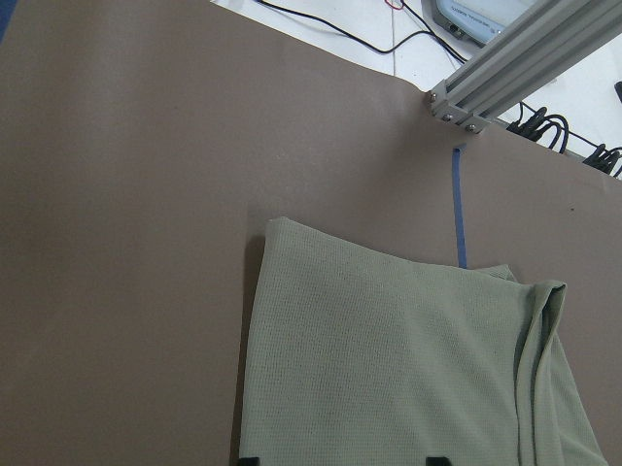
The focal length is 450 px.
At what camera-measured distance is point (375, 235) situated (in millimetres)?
382

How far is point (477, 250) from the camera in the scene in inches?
17.15

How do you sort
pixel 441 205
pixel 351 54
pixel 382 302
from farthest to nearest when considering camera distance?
pixel 351 54 > pixel 441 205 > pixel 382 302

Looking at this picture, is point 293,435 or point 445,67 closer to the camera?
point 293,435

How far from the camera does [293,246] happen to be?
1.117ft

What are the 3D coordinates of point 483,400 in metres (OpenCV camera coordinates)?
(0.143, 0.137, 0.375)

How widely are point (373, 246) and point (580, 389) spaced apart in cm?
25.9

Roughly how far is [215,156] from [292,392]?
17.7 centimetres

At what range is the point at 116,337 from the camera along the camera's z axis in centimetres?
26.4

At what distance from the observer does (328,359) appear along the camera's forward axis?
321 mm

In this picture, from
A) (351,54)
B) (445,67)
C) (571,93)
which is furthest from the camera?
(571,93)

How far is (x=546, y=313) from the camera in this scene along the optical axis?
1.460 feet

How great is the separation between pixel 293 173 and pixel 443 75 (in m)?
0.432

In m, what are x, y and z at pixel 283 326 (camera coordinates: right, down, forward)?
(-0.020, 0.063, 0.314)

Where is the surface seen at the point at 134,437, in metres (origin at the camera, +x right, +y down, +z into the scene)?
(-0.099, 0.113, 0.252)

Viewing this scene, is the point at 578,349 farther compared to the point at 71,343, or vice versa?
the point at 578,349

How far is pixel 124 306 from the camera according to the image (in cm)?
27.2

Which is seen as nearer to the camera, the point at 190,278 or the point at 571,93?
the point at 190,278

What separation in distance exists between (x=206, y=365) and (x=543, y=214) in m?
0.410

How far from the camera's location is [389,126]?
434 millimetres

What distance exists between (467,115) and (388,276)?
20.2 cm

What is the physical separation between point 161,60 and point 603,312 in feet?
1.672

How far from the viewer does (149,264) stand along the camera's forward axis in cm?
28.7
